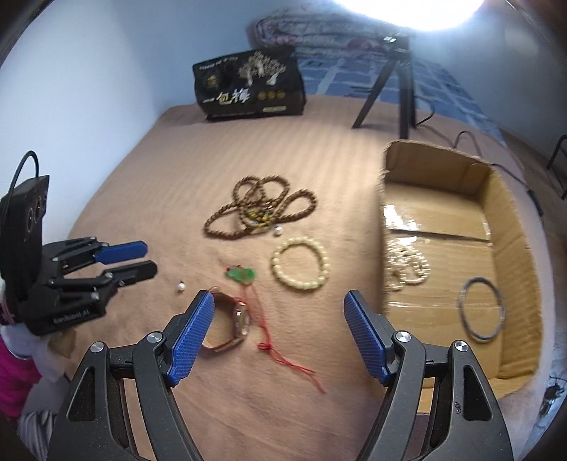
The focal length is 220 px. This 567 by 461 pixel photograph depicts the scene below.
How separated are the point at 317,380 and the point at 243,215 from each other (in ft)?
0.647

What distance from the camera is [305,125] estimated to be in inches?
14.59

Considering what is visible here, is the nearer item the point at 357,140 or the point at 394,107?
the point at 357,140

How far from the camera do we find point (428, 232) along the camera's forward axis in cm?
20.1

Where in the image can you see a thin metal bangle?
[482,308]

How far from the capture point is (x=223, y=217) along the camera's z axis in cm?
27.7

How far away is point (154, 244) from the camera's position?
10.85 inches

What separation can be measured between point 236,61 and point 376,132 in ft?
1.013

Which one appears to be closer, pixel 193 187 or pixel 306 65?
pixel 193 187

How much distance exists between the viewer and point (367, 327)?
3.20 inches

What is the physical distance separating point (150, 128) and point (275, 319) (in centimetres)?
66.6

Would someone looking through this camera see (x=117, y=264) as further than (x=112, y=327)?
Yes

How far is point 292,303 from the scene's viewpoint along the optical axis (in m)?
0.200

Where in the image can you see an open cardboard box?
(510,220)

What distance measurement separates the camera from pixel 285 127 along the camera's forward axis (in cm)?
37.6

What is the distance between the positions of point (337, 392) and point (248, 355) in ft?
0.288

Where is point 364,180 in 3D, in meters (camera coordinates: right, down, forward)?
(0.115, -0.074, 0.270)

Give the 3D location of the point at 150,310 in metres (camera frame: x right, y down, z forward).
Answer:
(-0.157, 0.090, 0.222)

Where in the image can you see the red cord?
(283, 358)

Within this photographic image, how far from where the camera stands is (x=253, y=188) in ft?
0.936

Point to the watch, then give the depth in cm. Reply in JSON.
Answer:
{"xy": [236, 323], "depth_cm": 18.0}
